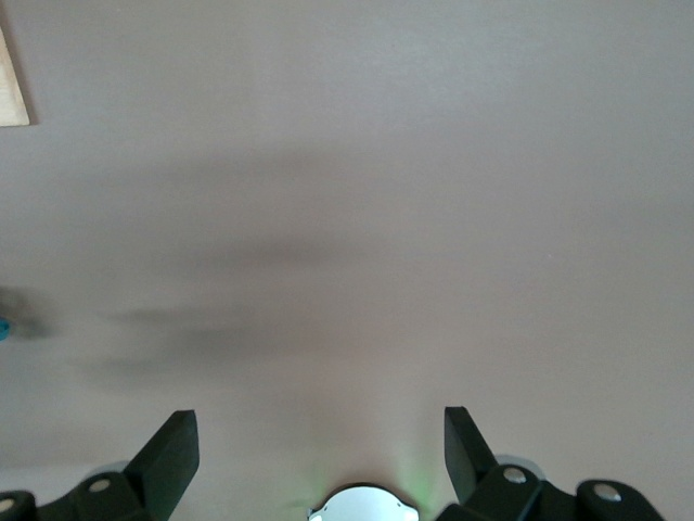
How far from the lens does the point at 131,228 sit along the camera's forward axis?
552 mm

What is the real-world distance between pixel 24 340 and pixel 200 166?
0.382 meters

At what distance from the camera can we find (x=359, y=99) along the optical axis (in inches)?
19.53

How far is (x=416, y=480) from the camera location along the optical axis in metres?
0.702

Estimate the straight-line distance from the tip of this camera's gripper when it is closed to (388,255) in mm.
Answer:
411

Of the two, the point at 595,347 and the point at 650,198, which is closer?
the point at 650,198

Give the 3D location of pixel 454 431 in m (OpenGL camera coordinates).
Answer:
(0.035, -0.056, -0.138)

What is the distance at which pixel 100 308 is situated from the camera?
592 mm

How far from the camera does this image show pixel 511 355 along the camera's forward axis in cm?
61.6

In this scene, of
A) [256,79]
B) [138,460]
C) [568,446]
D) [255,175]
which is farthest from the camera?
[568,446]

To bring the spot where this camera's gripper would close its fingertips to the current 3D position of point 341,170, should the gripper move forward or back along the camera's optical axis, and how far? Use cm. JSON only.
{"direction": "forward", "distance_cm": 36.1}

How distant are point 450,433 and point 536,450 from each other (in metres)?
0.644

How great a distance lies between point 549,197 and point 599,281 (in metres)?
0.147

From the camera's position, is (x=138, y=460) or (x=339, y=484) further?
(x=339, y=484)

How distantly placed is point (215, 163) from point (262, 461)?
1.586 feet

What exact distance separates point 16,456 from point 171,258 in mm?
462

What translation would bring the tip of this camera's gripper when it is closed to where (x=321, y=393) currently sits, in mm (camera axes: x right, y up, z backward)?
(-32, -141, -478)

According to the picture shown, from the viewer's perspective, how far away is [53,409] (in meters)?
0.653

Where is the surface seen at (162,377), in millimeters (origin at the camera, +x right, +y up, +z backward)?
(-284, -174, -632)

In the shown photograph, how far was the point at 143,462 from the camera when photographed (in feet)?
0.379

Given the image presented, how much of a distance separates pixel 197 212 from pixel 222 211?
3.3 cm

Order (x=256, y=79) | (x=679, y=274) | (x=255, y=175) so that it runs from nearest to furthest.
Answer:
(x=256, y=79), (x=255, y=175), (x=679, y=274)

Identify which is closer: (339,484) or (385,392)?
(385,392)

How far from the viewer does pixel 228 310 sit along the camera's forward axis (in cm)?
59.3

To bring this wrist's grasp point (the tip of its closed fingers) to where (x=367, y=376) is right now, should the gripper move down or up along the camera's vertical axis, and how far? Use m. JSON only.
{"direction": "down", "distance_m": 0.111}

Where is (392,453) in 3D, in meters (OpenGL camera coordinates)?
(0.069, -0.311, -0.682)

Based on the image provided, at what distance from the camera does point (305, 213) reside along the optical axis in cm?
54.4
